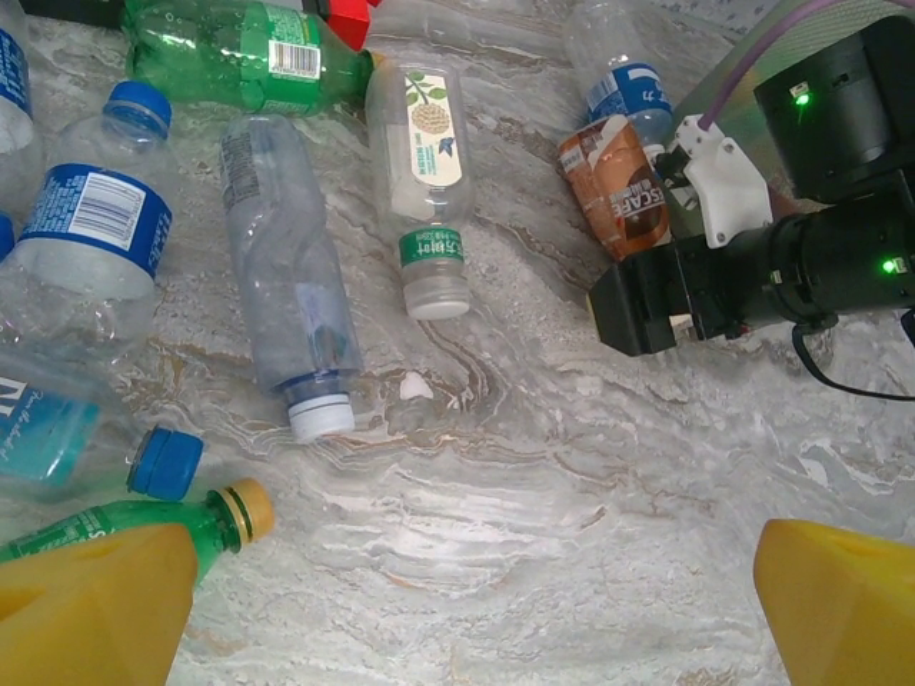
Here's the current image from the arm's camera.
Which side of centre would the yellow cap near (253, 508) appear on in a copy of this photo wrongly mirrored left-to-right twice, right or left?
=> left
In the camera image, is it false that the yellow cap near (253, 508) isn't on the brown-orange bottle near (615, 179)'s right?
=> no
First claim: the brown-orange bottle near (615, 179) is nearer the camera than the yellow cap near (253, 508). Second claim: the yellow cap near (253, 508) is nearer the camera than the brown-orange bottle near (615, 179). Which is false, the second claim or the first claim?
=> the first claim
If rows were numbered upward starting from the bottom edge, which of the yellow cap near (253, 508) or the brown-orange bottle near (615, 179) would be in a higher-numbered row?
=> the brown-orange bottle
